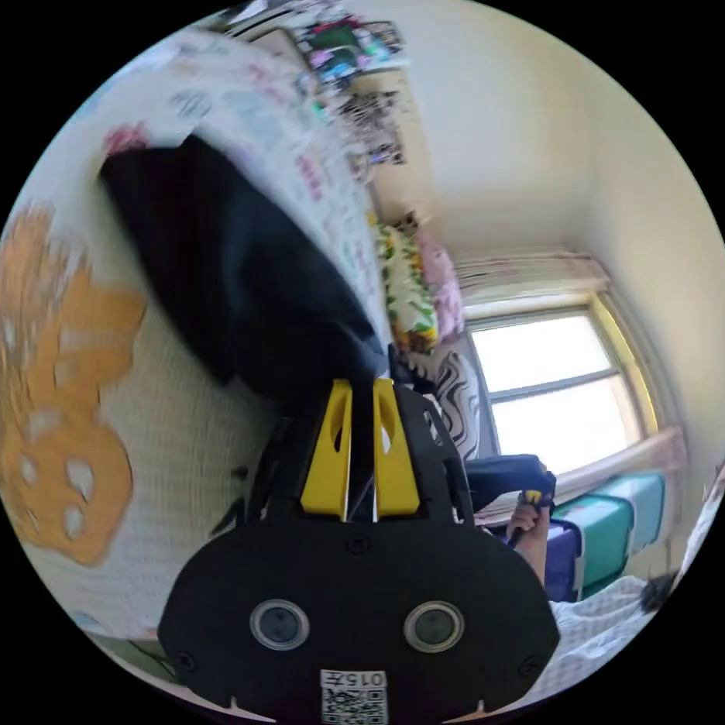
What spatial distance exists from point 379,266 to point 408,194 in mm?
1079

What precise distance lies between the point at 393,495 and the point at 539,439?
201.8 centimetres

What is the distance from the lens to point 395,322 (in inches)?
49.79

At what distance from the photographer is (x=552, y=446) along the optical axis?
50.26 inches

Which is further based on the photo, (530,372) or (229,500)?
(530,372)

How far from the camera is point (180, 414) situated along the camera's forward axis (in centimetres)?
12.4

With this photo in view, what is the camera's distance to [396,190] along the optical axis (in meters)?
1.62

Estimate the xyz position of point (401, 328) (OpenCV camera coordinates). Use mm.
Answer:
(230, -200, 1266)

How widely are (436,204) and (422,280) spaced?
1.12 metres

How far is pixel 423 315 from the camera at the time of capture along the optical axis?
1.28 metres

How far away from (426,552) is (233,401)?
0.19m

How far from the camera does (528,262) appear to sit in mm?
1742

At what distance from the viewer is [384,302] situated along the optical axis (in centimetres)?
122.2

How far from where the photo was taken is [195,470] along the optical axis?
0.12 metres

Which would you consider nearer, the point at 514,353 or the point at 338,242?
the point at 338,242

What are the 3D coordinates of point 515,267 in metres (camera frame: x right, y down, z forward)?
(1.553, -0.988, 1.784)

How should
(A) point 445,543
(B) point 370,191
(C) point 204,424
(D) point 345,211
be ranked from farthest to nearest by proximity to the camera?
(B) point 370,191, (D) point 345,211, (C) point 204,424, (A) point 445,543

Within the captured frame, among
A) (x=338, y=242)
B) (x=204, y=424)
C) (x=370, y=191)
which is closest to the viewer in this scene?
(x=204, y=424)

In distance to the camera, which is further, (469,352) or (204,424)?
(469,352)

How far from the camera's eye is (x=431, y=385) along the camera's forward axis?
3.652ft

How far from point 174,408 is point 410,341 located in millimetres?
1433

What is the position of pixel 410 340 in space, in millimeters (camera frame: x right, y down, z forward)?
(321, -150, 1445)

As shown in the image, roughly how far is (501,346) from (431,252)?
1133 millimetres
